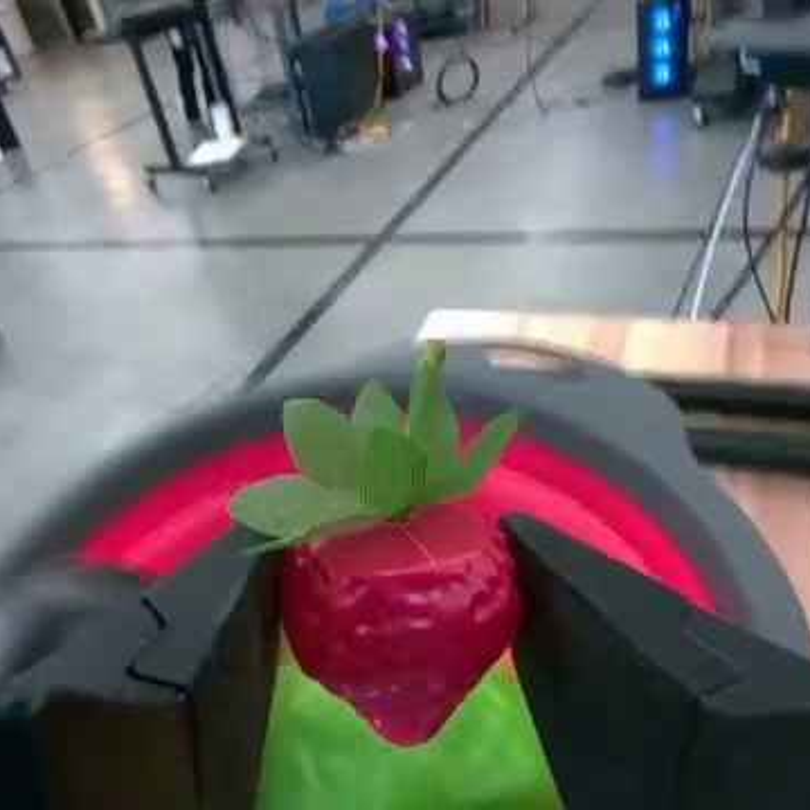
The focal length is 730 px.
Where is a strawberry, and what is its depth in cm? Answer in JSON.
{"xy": [397, 570], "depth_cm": 8.6}
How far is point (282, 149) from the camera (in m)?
4.288
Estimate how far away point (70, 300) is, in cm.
318.5
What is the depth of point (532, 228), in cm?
278.0
